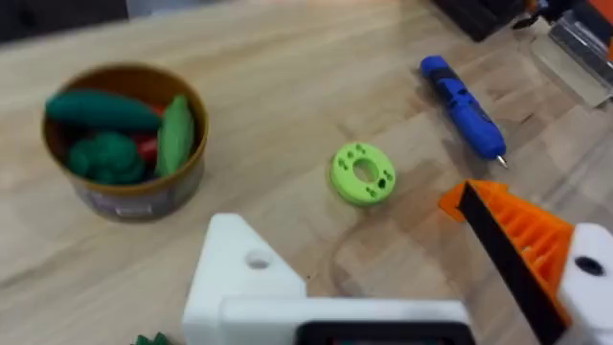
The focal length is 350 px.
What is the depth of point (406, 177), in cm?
50.4
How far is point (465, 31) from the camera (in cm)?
71.7
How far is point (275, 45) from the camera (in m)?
0.557
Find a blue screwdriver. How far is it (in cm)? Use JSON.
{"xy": [477, 128], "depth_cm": 54.1}
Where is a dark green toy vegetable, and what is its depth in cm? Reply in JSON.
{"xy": [94, 109], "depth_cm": 30.9}
